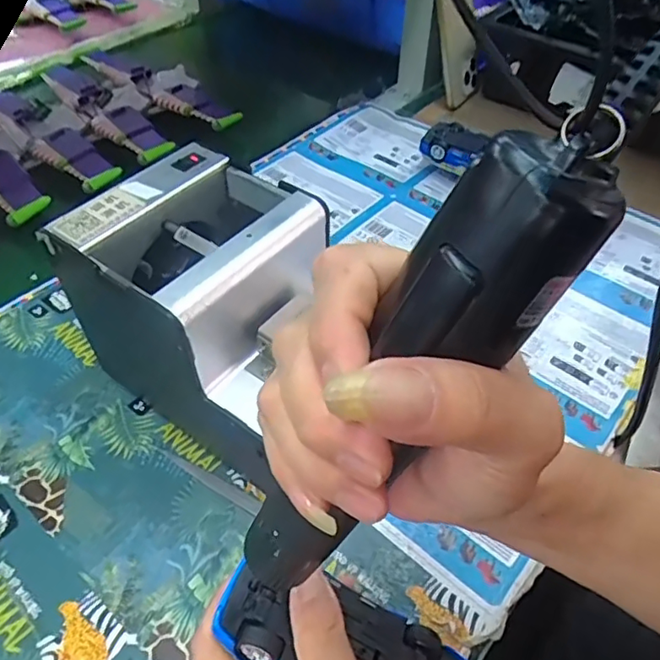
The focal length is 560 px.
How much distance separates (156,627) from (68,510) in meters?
0.101

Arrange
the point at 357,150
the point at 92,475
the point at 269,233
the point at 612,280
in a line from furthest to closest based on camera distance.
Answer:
the point at 357,150, the point at 612,280, the point at 92,475, the point at 269,233

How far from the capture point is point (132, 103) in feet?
2.326

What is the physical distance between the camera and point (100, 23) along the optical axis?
939 mm

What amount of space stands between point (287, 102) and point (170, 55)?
231mm

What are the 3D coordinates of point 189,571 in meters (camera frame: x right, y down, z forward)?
(-0.086, 0.147, 0.342)

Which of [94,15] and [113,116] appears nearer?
[113,116]

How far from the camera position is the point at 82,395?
0.429 metres

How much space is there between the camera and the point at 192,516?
36.6 cm

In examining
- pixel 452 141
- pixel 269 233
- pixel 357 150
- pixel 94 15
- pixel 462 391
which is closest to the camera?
pixel 462 391

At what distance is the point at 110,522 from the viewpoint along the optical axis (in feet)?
1.191

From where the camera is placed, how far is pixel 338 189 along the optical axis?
60.7cm

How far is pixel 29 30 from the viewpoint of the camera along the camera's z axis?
0.916 m

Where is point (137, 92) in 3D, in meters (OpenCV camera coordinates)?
(-0.246, -0.303, 0.717)

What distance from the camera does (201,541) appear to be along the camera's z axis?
1.164ft

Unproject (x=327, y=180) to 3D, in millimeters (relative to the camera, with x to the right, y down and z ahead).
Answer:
(-2, -165, 619)

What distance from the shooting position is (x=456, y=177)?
0.601 metres

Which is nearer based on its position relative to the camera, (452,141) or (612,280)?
(612,280)

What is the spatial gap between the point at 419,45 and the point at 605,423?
551mm

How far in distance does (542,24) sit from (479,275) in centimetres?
72.7

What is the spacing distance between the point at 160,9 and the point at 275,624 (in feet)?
3.522

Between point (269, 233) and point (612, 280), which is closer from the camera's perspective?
point (269, 233)

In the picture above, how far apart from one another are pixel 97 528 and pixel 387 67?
2.417 feet
